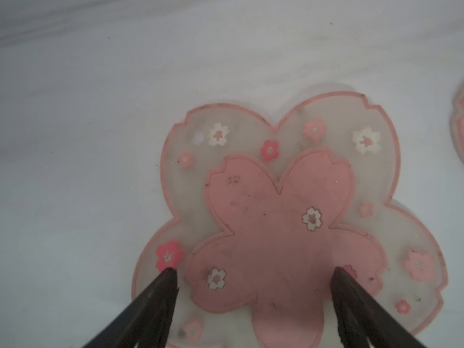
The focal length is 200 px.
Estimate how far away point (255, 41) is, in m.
0.104
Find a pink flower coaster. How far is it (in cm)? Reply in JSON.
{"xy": [278, 199], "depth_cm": 10.1}
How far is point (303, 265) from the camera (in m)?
0.100
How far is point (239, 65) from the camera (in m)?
0.104
